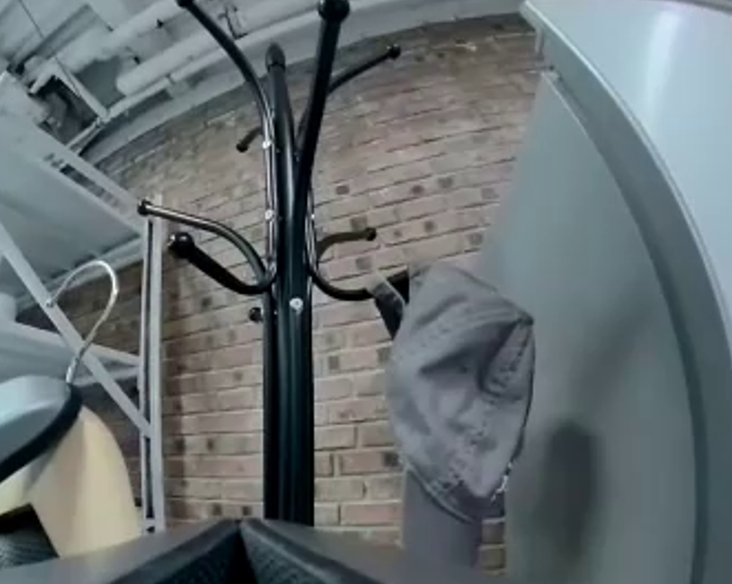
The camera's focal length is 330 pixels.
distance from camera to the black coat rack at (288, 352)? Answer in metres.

0.31 metres

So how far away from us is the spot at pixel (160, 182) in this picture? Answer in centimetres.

111 centimetres

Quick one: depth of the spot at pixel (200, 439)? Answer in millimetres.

750 millimetres

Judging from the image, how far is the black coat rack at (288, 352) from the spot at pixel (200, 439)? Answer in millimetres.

657 millimetres

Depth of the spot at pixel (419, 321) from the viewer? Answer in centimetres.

26 centimetres

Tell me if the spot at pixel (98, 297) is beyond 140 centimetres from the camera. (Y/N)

N

